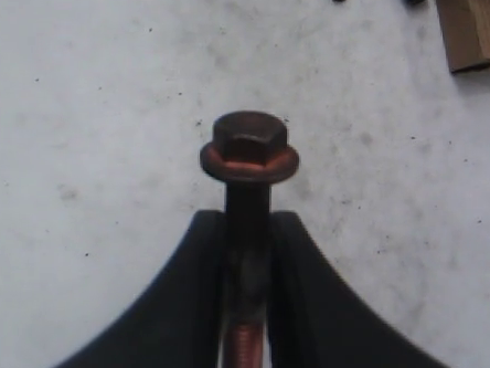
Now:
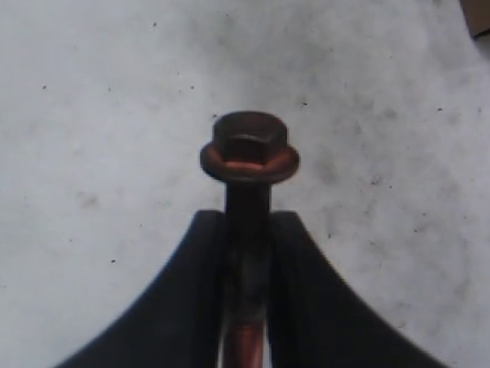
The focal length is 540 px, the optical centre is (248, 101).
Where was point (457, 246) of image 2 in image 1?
[416, 270]
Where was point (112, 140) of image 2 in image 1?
[97, 138]
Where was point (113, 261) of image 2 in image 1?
[87, 255]
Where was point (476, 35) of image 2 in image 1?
[454, 71]
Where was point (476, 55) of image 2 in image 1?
[453, 90]
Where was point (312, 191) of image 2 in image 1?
[285, 205]
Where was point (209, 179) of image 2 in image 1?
[187, 184]
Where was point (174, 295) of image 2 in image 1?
on the gripper
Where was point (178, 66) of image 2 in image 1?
[168, 73]
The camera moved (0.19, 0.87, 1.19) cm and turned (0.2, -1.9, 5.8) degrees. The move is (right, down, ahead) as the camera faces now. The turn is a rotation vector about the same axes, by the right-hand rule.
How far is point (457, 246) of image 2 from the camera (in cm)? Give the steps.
Same point in image 1: (416, 270)
Lens distortion: small
With the camera's turn undone = (416, 270) rotated by (-0.2, 1.9, -5.8) degrees = (453, 255)
Disparity in y = 255 − 246 = 9 px, too small to triangulate
Depth by eye ≈ 31.9 cm
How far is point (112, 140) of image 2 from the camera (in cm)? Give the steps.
Same point in image 1: (97, 138)
Lens distortion: small
With the camera's turn undone = (97, 138) rotated by (-0.2, 1.9, -5.8) degrees = (121, 154)
Disparity in y = 154 − 140 = 14 px
Pixels from centre = 154 − 101 = 53 px
Depth = (focal length × move down − pixels from centre × move ahead) ÷ disparity = (540 × 0.87 − 53 × 1.19) ÷ 14 = (469.8 − 63.07) ÷ 14 = 406.73 ÷ 14 = 29.1 cm
